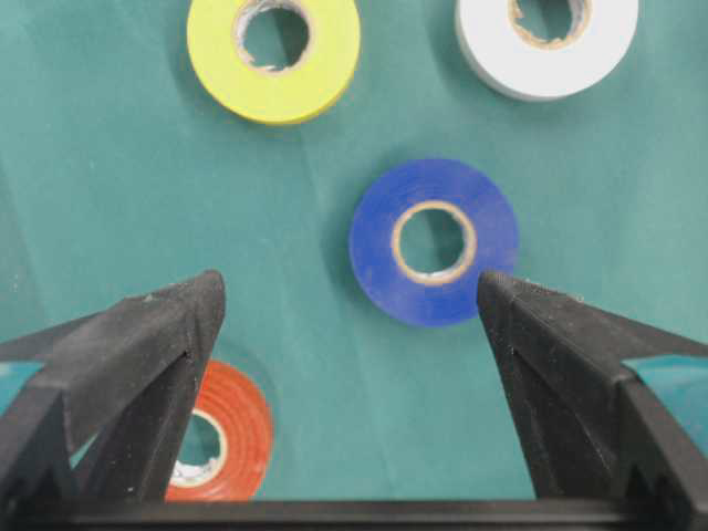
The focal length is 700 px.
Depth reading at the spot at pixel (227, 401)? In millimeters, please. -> About 318 mm.
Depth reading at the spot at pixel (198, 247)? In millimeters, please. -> About 332 mm.
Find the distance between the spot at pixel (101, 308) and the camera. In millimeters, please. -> About 334 mm.
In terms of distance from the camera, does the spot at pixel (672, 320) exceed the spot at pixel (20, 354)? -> Yes.
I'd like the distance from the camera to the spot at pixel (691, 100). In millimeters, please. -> About 324 mm.
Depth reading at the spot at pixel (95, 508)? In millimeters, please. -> About 96 mm.
